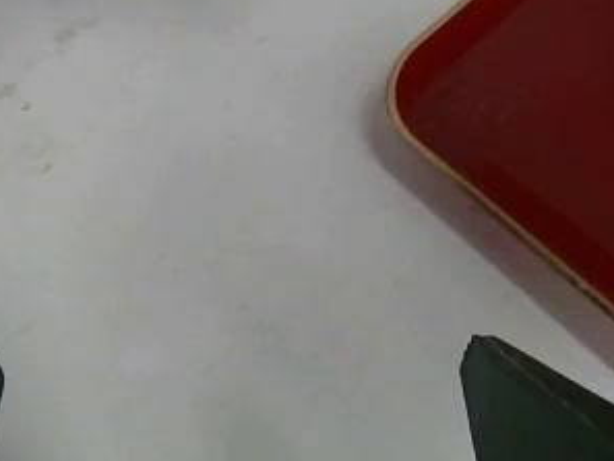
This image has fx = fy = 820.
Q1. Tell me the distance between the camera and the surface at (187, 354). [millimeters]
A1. It's about 277 millimeters away.

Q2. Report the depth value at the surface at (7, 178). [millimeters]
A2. Depth: 315 millimeters.

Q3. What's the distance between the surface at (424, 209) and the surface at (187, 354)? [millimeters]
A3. Around 97 millimeters, point to point.

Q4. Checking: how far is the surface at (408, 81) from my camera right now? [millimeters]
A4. 302 millimeters, roughly.

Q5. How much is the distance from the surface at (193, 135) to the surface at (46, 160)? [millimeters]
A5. approx 60 millimeters

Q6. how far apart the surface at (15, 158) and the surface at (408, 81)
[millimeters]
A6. Around 156 millimeters.

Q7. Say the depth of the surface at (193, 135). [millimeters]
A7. I'd estimate 314 millimeters.

